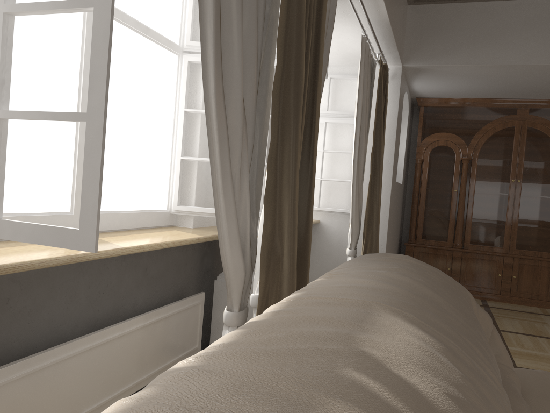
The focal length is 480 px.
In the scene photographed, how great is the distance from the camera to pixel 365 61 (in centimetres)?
354

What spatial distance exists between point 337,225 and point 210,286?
189 cm

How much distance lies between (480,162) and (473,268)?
1.23 m

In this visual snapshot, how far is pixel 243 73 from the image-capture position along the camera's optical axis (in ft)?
5.06

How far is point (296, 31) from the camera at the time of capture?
1.64 m

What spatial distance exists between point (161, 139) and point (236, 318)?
4.57ft

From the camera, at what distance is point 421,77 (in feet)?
15.6

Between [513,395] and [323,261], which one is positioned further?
[323,261]

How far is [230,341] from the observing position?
22.4 inches

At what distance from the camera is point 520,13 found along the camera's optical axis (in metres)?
4.09

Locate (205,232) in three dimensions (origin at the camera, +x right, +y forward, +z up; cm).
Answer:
(-38, 259, -14)

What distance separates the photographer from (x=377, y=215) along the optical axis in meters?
3.89

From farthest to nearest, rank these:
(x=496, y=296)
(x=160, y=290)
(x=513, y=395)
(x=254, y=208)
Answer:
(x=496, y=296) > (x=160, y=290) > (x=254, y=208) > (x=513, y=395)

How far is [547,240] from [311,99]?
447cm

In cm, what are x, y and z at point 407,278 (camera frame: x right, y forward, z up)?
(29, 105, -16)

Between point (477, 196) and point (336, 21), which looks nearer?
point (336, 21)

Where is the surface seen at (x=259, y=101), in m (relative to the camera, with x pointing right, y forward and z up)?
(-0.06, 1.75, 0.38)

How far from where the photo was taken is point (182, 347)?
8.39 ft

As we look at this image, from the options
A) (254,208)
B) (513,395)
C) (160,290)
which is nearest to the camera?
(513,395)

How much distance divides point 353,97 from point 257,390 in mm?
4400

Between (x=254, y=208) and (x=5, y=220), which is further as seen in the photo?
(x=254, y=208)

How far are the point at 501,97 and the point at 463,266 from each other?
197 centimetres

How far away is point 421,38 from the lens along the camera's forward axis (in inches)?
172
